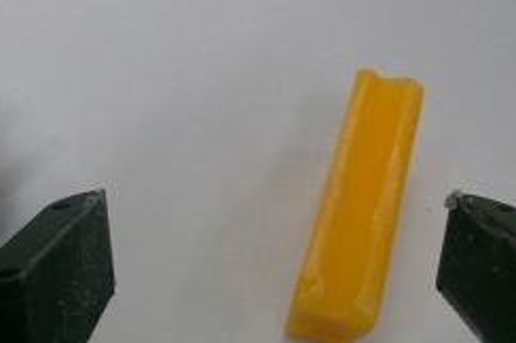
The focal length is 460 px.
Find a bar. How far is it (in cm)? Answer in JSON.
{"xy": [360, 210], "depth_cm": 16.9}
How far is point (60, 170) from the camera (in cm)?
26.0
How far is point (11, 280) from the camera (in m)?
0.070
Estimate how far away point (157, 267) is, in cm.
23.6
